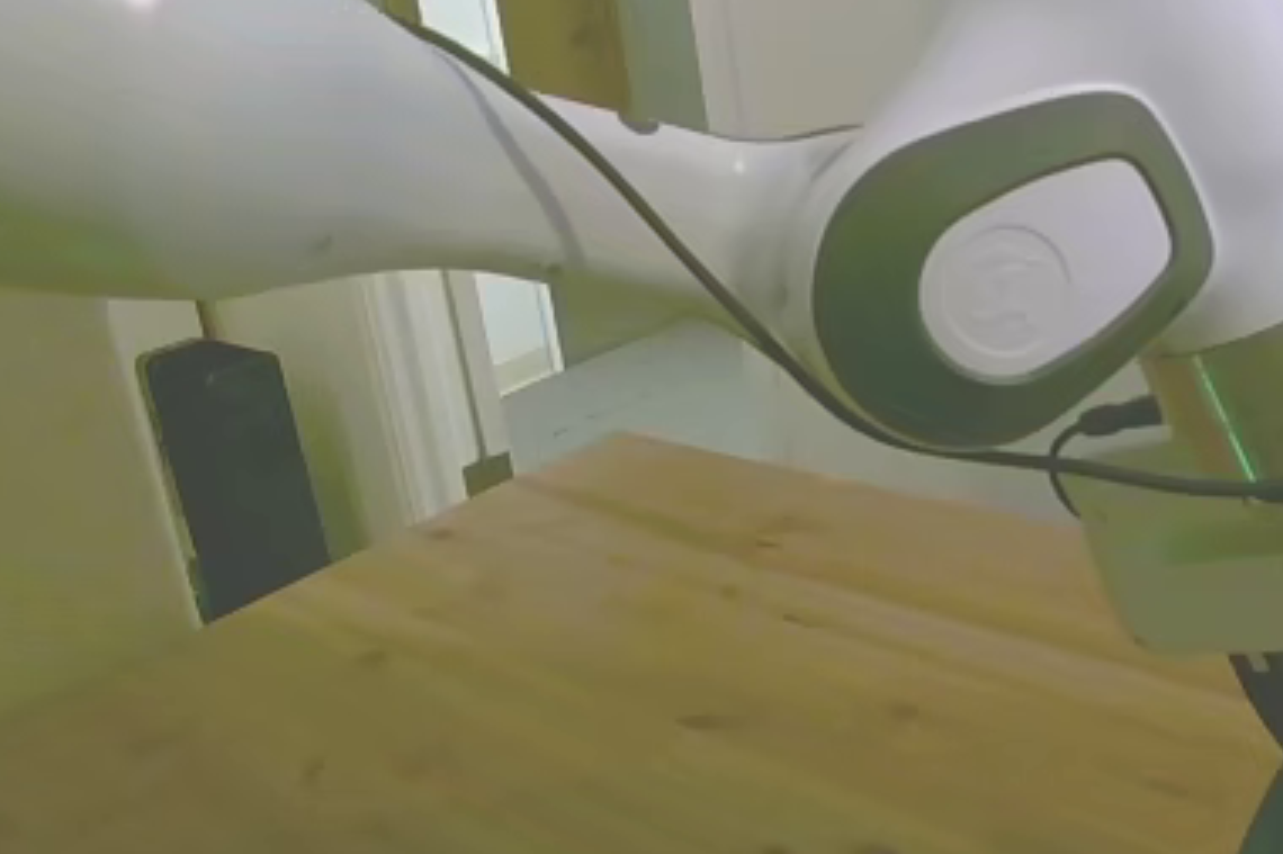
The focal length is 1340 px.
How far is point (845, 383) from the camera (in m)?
0.354
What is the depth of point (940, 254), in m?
0.339
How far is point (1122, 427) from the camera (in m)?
0.468
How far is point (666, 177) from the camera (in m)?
0.448
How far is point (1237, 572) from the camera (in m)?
0.444
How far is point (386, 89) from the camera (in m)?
0.374
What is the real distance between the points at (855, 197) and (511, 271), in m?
0.147
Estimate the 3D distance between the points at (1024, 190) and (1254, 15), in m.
0.088
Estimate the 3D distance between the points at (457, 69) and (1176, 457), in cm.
26.4
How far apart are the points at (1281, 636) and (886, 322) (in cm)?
20.5
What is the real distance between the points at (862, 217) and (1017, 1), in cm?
7.6
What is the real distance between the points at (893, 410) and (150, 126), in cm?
19.2
